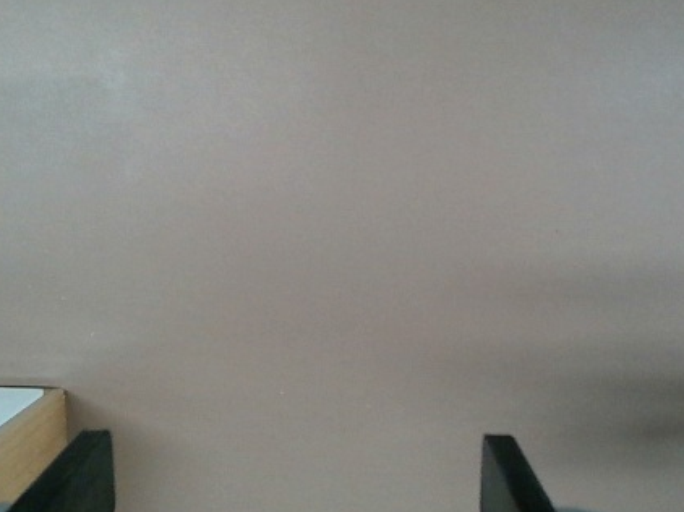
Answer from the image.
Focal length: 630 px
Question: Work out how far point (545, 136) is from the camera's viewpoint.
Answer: 51.1 cm

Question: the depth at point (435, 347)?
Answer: 54.4 cm

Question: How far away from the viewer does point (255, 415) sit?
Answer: 56.1 cm

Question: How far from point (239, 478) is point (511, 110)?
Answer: 39.8 cm

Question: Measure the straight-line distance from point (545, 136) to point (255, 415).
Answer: 34.5 cm

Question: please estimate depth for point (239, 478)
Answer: 57.1 cm

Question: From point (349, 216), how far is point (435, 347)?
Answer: 13.5 cm

